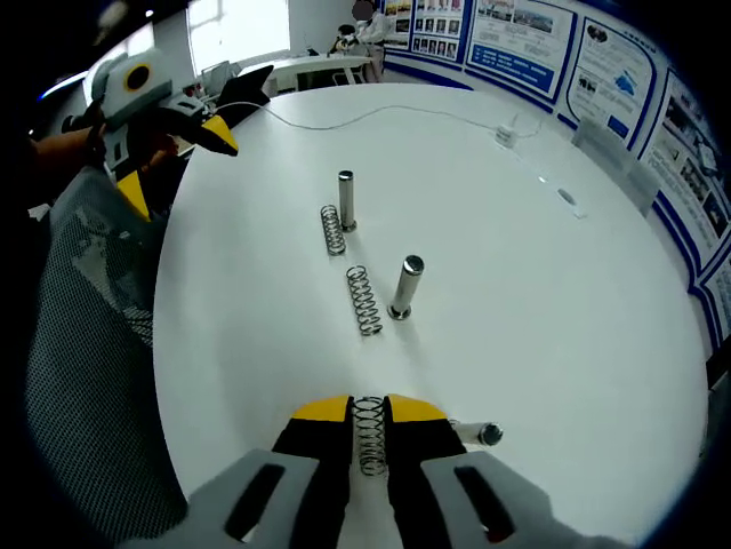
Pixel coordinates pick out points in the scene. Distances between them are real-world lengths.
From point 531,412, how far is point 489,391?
44mm

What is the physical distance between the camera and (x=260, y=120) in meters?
0.397

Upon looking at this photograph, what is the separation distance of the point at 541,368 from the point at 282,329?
20.6cm

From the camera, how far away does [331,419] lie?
7.7 cm

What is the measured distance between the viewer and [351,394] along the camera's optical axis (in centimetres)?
14.3

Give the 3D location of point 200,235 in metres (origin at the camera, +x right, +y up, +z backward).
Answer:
(-0.184, 0.052, -0.212)

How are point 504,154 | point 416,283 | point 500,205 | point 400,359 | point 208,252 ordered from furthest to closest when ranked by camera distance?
point 504,154 → point 500,205 → point 208,252 → point 400,359 → point 416,283

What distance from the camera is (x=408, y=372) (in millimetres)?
152

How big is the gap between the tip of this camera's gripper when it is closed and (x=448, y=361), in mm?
59

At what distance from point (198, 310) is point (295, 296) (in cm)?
9.0

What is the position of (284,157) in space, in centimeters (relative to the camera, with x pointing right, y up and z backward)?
(-11.9, 17.6, -29.2)

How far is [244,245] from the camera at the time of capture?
20.4 cm

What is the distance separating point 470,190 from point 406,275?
0.203 metres

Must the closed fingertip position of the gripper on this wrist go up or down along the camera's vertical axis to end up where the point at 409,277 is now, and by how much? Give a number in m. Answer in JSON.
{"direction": "up", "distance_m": 0.065}

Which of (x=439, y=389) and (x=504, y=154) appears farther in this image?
(x=504, y=154)

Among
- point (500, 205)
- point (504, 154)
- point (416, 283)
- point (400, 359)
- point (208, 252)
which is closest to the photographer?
point (416, 283)

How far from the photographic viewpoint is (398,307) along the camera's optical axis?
0.161 m

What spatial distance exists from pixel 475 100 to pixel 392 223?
76.4cm

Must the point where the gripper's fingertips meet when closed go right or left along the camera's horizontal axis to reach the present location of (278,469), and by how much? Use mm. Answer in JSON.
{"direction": "left", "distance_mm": 28}

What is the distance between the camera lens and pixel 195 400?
12.8 cm

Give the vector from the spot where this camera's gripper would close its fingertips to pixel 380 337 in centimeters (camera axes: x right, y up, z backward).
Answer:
(0.4, 2.3, -3.9)

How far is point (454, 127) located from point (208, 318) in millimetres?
503

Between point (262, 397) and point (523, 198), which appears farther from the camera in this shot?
point (523, 198)

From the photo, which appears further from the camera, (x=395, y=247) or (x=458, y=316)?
(x=395, y=247)

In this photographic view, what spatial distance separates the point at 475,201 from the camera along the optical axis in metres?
0.252

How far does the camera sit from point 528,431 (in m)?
0.124

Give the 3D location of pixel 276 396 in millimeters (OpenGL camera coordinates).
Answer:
(-61, -75, -138)
